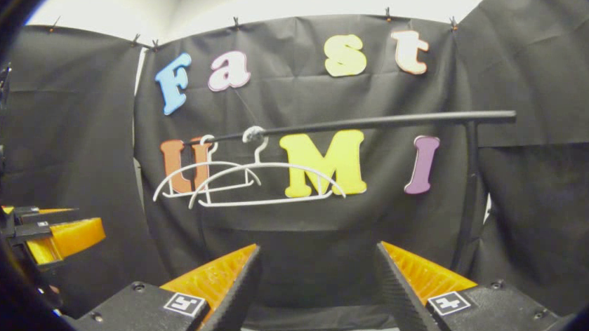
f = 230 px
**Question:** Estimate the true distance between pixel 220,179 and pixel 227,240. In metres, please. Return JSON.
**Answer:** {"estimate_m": 0.342}

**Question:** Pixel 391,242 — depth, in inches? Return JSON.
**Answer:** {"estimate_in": 37.9}

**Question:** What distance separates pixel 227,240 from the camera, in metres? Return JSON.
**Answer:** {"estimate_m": 1.012}

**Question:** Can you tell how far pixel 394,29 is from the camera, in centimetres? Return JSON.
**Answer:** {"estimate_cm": 87.5}

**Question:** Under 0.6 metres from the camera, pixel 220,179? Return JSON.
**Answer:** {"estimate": false}

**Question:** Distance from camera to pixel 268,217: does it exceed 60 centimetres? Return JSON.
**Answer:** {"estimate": true}

